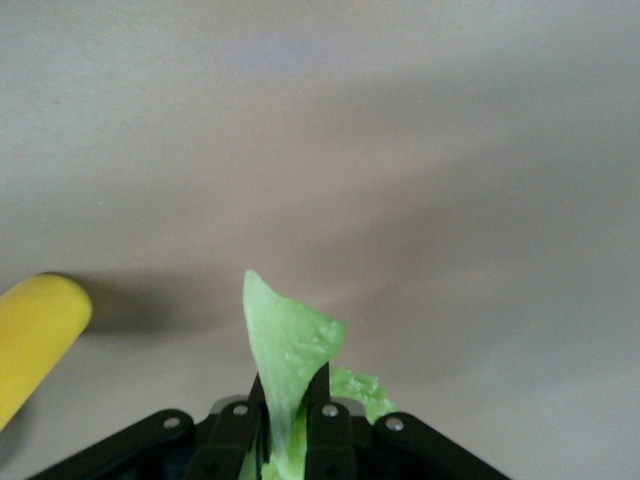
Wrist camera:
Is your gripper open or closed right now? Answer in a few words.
Closed on something green
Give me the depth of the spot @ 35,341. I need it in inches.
7.8 inches
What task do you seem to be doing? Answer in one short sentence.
I seem to be picking up or moving a piece of lettuce.
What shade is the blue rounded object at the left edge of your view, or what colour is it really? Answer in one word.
Yellow
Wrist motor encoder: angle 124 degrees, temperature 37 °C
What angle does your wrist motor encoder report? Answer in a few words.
124 degrees
